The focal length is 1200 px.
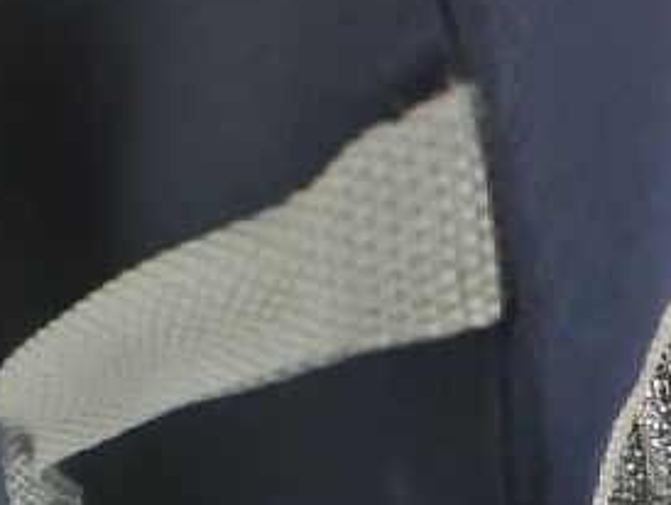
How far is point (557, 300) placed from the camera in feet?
0.336

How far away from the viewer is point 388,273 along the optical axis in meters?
0.106

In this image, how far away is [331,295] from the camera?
4.35 inches

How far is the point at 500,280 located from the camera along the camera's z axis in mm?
102

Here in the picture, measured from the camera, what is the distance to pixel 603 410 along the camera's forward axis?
0.107 meters
